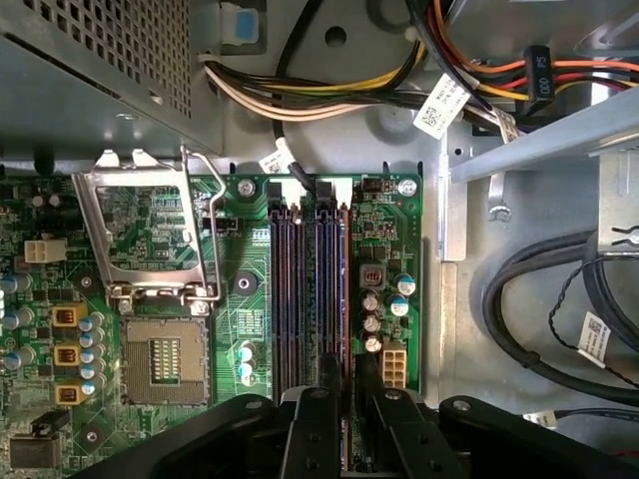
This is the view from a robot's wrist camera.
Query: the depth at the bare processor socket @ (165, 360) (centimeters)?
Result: 18.3 centimeters.
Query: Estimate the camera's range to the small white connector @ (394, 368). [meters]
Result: 0.168 meters.
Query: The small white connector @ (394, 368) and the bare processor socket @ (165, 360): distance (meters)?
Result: 0.105 meters.
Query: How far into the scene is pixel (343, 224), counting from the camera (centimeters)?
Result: 16.4 centimeters.
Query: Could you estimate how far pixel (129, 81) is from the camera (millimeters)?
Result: 101 millimeters.
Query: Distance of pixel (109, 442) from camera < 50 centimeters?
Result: Yes.
